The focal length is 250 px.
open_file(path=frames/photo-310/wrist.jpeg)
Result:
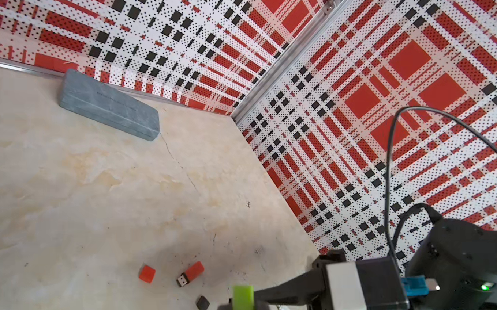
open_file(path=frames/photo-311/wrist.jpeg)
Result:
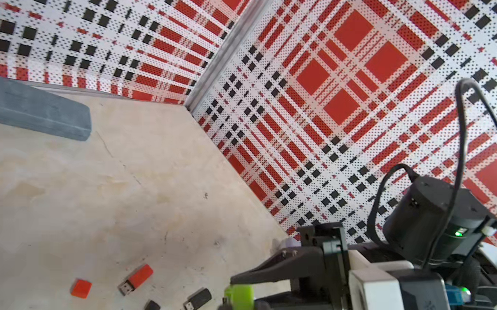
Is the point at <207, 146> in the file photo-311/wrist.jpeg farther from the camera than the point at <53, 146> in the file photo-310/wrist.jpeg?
Yes

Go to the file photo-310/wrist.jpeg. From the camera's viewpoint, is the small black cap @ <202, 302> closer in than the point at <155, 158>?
Yes

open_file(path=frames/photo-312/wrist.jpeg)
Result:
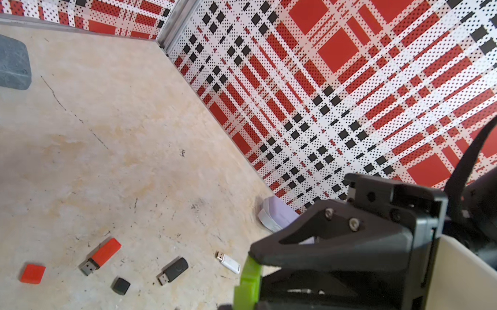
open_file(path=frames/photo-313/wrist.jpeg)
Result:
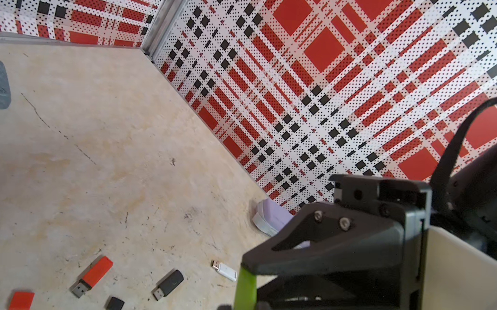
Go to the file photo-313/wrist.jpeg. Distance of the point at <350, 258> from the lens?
123 mm

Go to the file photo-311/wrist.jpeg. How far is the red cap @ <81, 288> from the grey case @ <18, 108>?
267 mm

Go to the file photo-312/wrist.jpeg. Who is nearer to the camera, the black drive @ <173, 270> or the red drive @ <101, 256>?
The red drive

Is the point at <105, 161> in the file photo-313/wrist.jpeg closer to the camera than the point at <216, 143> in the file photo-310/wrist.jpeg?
Yes

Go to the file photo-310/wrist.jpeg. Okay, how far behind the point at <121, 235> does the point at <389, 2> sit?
384 mm

